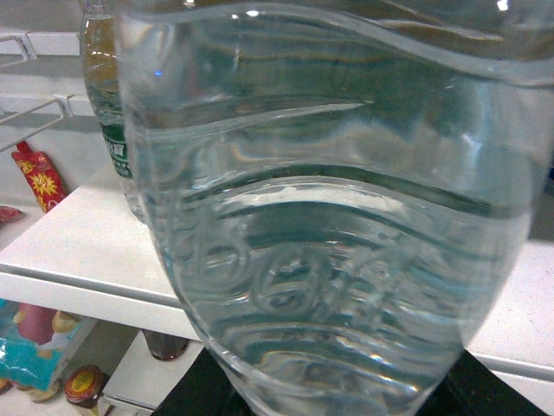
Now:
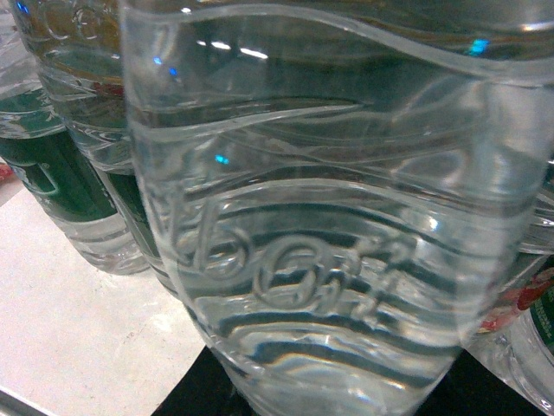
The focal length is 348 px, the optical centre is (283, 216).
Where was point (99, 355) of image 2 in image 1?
[152, 265]
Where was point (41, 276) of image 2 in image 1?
[101, 233]
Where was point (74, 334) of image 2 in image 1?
[133, 258]
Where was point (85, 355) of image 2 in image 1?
[142, 266]
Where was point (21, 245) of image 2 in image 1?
[81, 219]
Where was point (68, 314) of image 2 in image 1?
[126, 249]
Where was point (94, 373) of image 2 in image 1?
[151, 273]
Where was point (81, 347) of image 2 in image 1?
[139, 262]
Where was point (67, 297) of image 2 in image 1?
[122, 241]
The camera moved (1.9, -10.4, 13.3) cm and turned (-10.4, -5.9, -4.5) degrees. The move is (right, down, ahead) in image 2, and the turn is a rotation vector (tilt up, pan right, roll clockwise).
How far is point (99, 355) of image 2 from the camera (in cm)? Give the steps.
Match in image 1: (152, 265)
Lens distortion: small
Without the rotation = (152, 265) rotated by (10.4, 5.9, 4.5) degrees = (191, 192)
Shift in y = 192 − 355 = -163 px
Pixels from centre = 192 − 216 = -24 px
Depth = (focal length × move down − pixels from centre × move ahead) ÷ shift = (348 × (-10.4) − (-24) × 13.3) ÷ (-163) = (-3619.2 − (-319.2)) ÷ (-163) = -3300 ÷ (-163) = 20.2 cm
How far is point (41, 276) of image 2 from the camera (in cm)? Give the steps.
Match in image 1: (101, 233)
Lens distortion: small
Without the rotation = (101, 233) rotated by (10.4, 5.9, 4.5) degrees = (144, 158)
Shift in y = 158 − 276 = -118 px
Pixels from centre = 158 − 216 = -58 px
Depth = (focal length × move down − pixels from centre × move ahead) ÷ shift = (348 × (-10.4) − (-58) × 13.3) ÷ (-118) = (-3619.2 − (-771.4)) ÷ (-118) = -2847.8 ÷ (-118) = 24.1 cm
